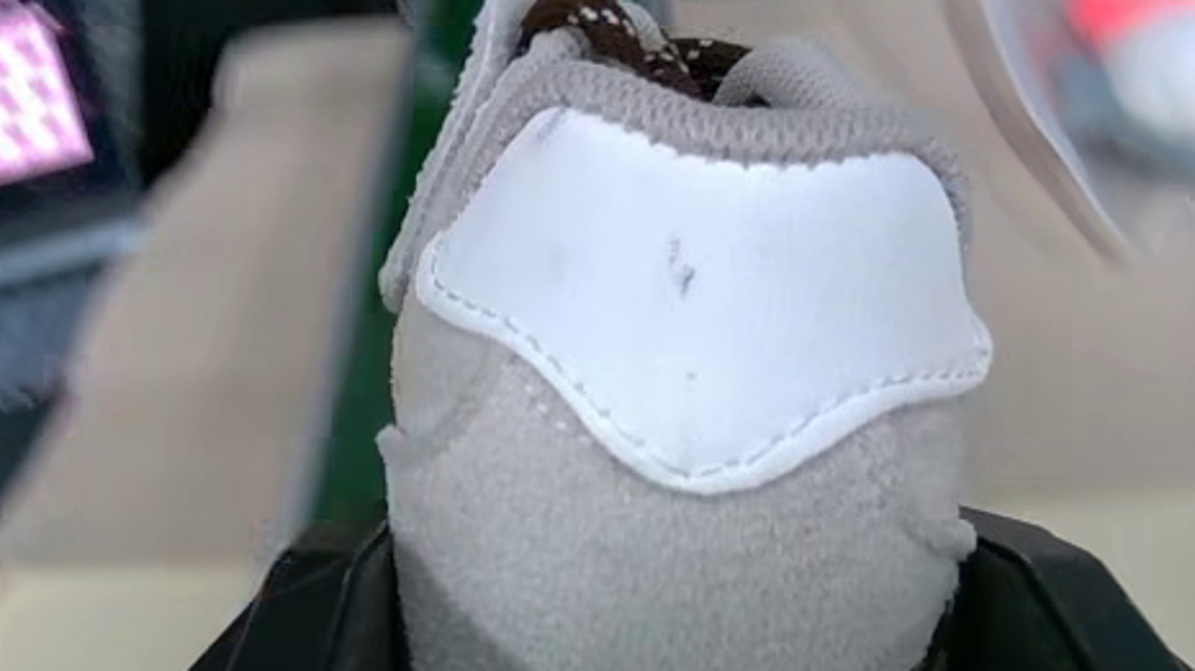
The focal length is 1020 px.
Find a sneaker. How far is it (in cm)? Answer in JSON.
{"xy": [682, 428], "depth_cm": 7.6}
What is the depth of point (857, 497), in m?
0.076
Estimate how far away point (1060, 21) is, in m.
0.396
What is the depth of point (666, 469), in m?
0.075
